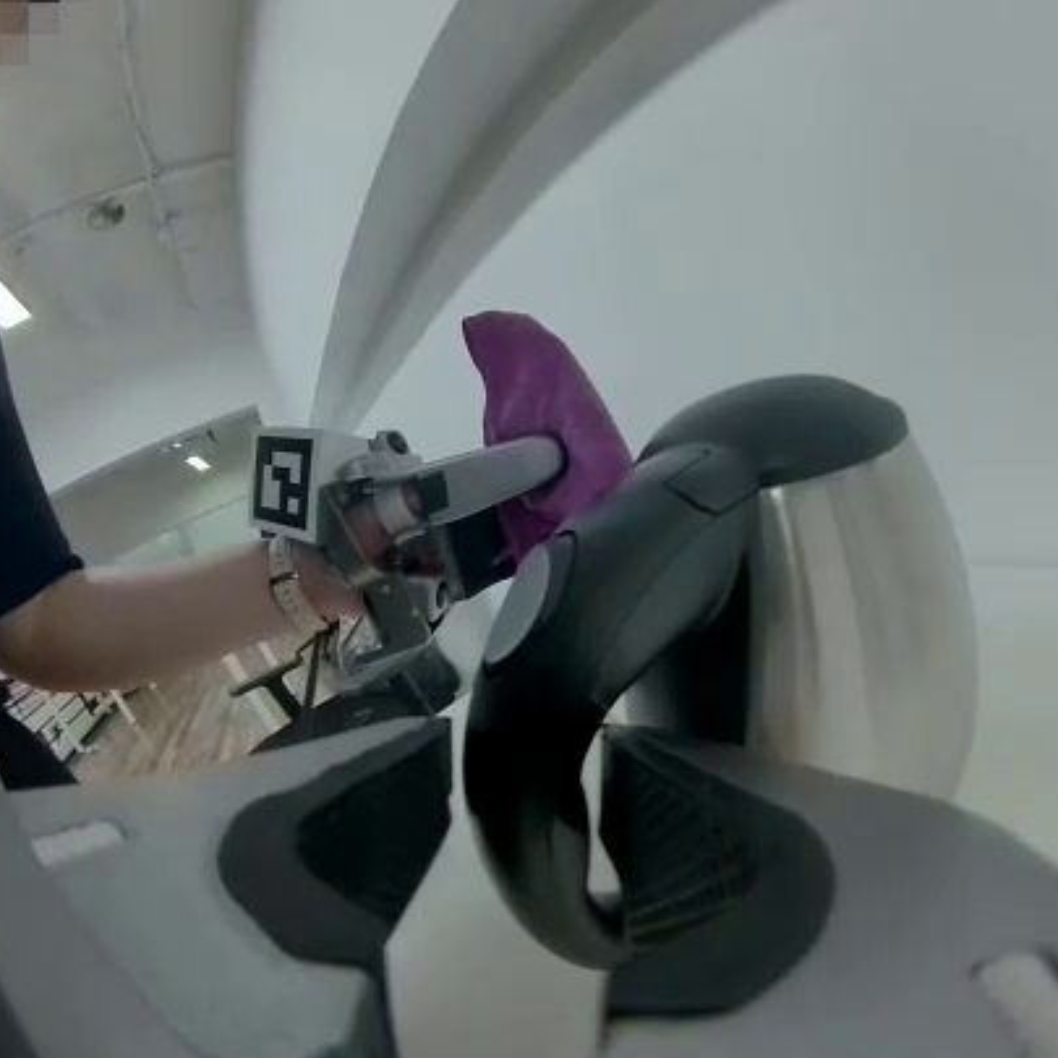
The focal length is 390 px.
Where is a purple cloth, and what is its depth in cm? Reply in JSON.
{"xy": [539, 387], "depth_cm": 19.8}
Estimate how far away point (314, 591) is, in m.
0.24
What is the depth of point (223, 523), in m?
5.09
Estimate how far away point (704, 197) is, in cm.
30.8
